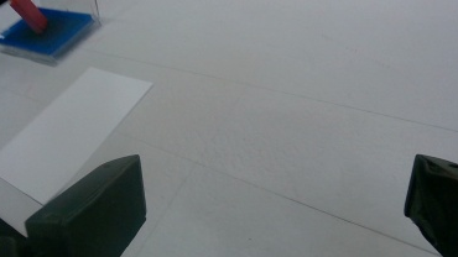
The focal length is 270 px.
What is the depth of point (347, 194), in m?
0.182
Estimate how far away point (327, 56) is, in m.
0.259
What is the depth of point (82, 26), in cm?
35.8
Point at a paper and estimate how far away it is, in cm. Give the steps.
Position in the image: (42, 157)
Edge pixels: (14, 186), (123, 77)
Size in pixels = √((123 − 14)² + (186 − 77)²) = 154 px
Real size ≈ 14.7 cm
Distance = focal length × real size / size in pixels = 270 × 14.7 / 154 = 25.8 cm
